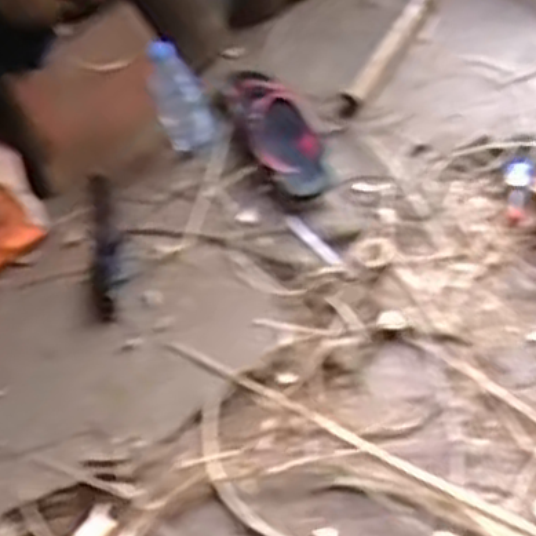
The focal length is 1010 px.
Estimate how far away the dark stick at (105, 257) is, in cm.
171.6
